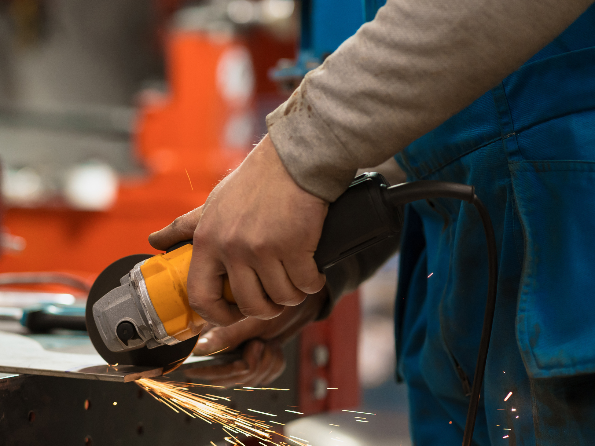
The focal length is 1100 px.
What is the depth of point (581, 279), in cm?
85.0
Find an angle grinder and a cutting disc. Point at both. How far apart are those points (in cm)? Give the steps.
Angle grinder: pixel (161, 279), depth ≈ 91.3 cm
Cutting disc: pixel (138, 353), depth ≈ 95.8 cm
Offset across the image ≈ 6.8 cm
Depth offset = 95.8 - 91.3 = 4.5 cm
Straight-line distance = √(offset across the image² + depth offset²) = √(6.8² + 4.5²) = 8.2 cm
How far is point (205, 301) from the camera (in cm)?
89.0
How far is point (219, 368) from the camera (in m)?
1.088
